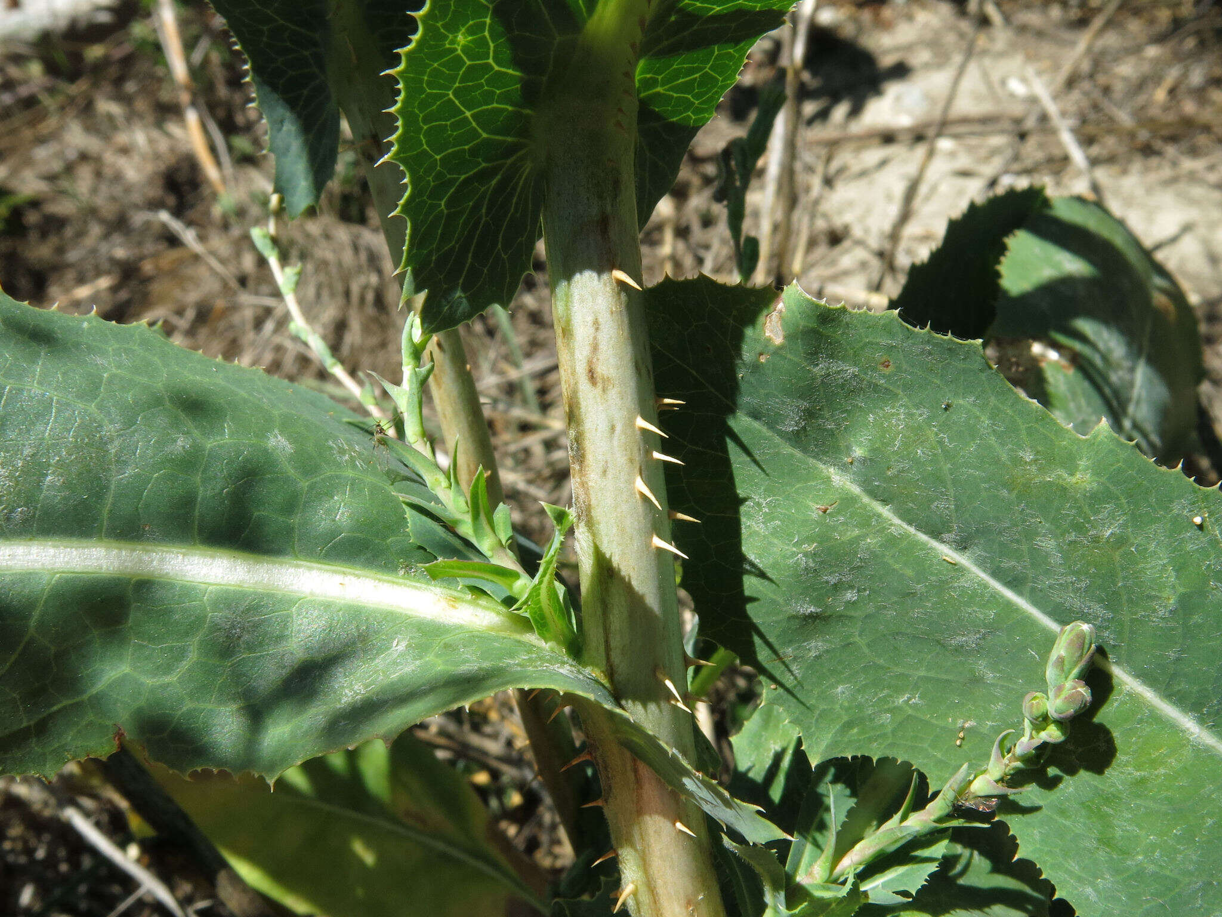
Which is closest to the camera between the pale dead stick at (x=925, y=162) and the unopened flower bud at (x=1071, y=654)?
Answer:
Of the pale dead stick at (x=925, y=162) and the unopened flower bud at (x=1071, y=654), the one in front from the camera's view is the unopened flower bud.
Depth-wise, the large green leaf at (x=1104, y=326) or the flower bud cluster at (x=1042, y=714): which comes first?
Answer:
Of the large green leaf at (x=1104, y=326) and the flower bud cluster at (x=1042, y=714), the lower depth value goes to the flower bud cluster.
